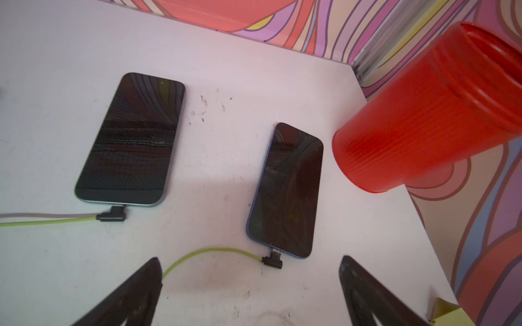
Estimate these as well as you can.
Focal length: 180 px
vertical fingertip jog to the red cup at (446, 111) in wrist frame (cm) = 5 up
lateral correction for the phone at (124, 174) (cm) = 12 left
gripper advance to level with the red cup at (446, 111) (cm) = 10
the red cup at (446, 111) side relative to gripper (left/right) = right
